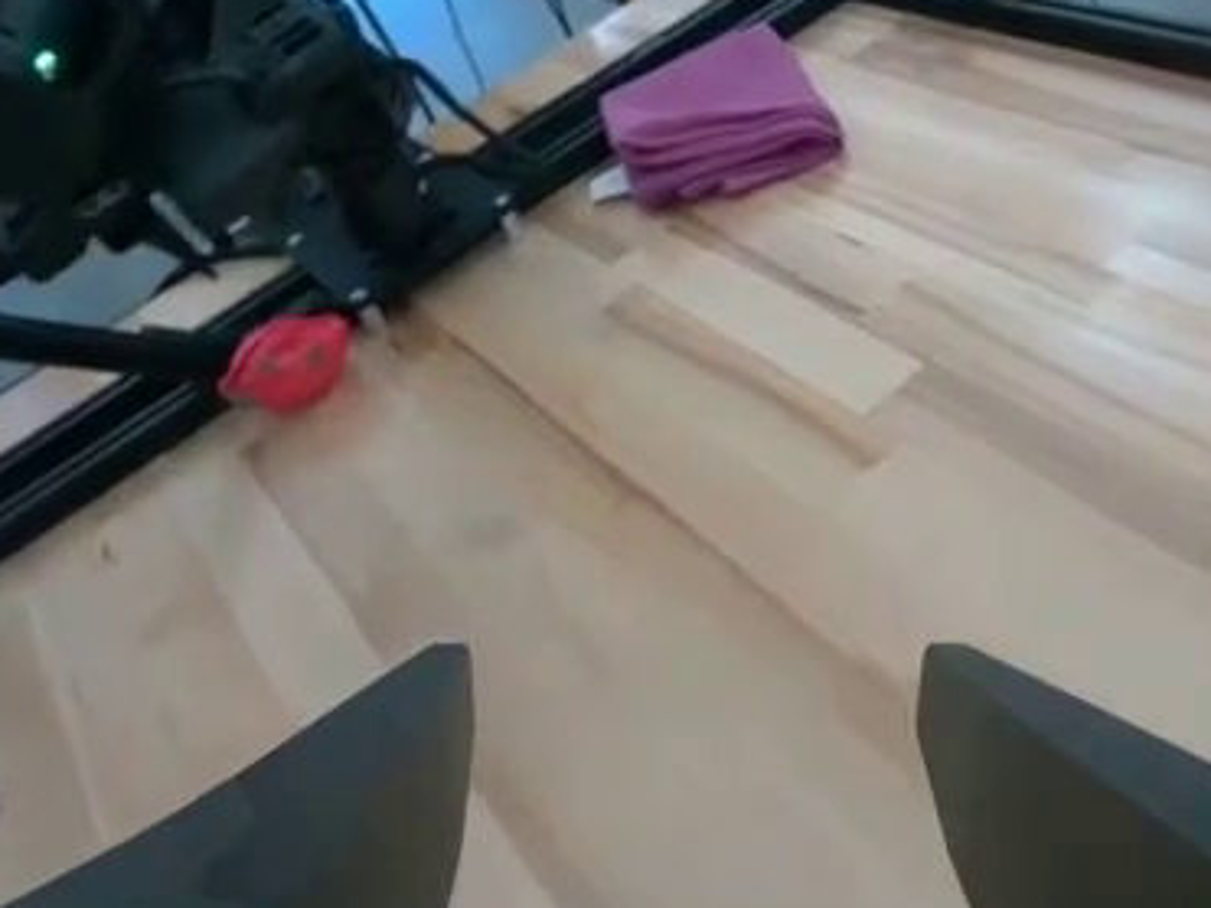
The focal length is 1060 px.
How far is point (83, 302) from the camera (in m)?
0.802
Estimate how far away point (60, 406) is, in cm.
68.9
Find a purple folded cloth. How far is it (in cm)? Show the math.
Location: (716, 102)
Opposite edges: (625, 172), (810, 82)
Size in the image = √((810 - 625)² + (172 - 82)²) = 206 px
Real size ≈ 12.5 cm
Distance from the camera = focal length · real size / size in the image = 1060 · 12.5 / 206 = 64.3 cm
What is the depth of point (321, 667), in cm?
47.9
